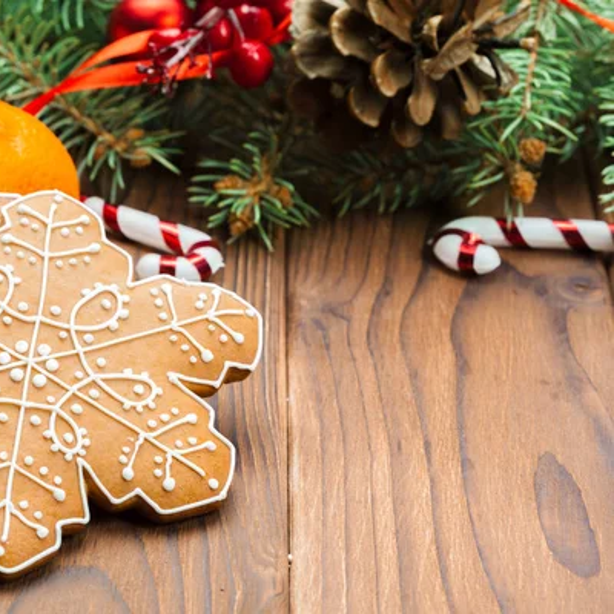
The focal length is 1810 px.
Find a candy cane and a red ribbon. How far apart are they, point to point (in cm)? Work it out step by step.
Candy cane: at (163, 240), depth ≈ 52.3 cm
Red ribbon: at (137, 68), depth ≈ 51.3 cm
Offset across the image ≈ 4.9 cm
Depth offset = 52.3 - 51.3 = 1.0 cm
Total distance = √(offset across the image² + depth offset²) = √(4.9² + 1.0²) = 5.0 cm
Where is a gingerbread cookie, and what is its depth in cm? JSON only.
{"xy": [31, 381], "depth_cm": 43.6}
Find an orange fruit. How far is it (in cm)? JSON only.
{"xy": [8, 148], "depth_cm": 48.1}
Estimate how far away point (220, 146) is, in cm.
56.5
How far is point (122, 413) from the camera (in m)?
0.437
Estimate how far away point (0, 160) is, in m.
0.478
